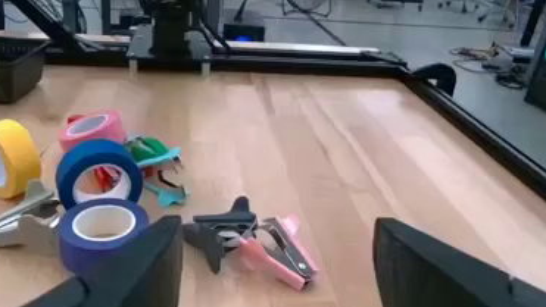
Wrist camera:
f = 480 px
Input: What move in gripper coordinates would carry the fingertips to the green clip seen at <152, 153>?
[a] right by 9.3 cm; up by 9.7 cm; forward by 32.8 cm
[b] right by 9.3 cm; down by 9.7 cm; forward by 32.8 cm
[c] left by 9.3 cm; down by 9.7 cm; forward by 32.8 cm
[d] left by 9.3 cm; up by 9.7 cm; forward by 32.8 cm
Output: [c] left by 9.3 cm; down by 9.7 cm; forward by 32.8 cm
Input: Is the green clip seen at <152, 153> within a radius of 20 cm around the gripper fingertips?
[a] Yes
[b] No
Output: [b] No
